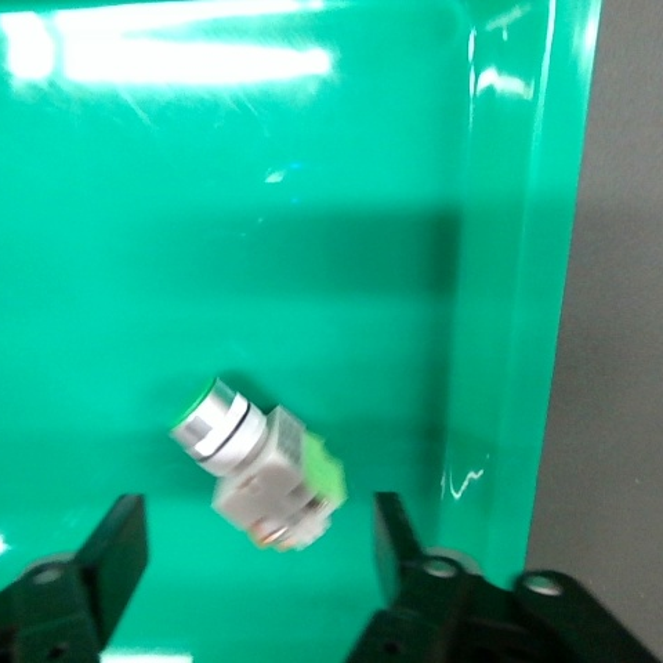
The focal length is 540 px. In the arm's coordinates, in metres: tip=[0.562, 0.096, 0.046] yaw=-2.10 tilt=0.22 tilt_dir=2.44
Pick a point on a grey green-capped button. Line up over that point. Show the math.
Grey green-capped button: pixel (256, 463)
Spot straight below the gripper: (265, 505)
Error right in the picture ≈ -0.003 m
Error up in the picture ≈ 0.015 m
Picture right, in the arm's axes = (cos(yaw), sin(yaw)) = (cos(-2.10), sin(-2.10)) = (-0.505, -0.863)
Picture up, in the arm's axes = (-sin(yaw), cos(yaw)) = (0.863, -0.505)
Move = error right * picture right + error up * picture up = -0.003 * (-0.505, -0.863) + 0.015 * (0.863, -0.505) = (0.014, -0.005) m
New position = tip + move = (0.562, 0.096) + (0.014, -0.005) = (0.576, 0.091) m
Distance to move = sqrt(0.014^2 + (-0.005)^2) = 0.015 m
Already lined up (within 0.02 m)? 0.015 < 0.02, so yes
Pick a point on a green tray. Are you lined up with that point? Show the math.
Green tray: pixel (15, 305)
Spot straight below the gripper: (265, 505)
Error right in the picture ≈ -0.092 m
Error up in the picture ≈ 0.063 m
Picture right, in the arm's axes = (cos(yaw), sin(yaw)) = (cos(-2.10), sin(-2.10)) = (-0.505, -0.863)
Picture up, in the arm's axes = (-sin(yaw), cos(yaw)) = (0.863, -0.505)
Move = error right * picture right + error up * picture up = -0.092 * (-0.505, -0.863) + 0.063 * (0.863, -0.505) = (0.101, 0.048) m
New position = tip + move = (0.562, 0.096) + (0.101, 0.048) = (0.663, 0.144) m
Distance to move = sqrt(0.101^2 + 0.048^2) = 0.112 m
Lined up (within 0.02 m)? 0.112 >= 0.02, so no
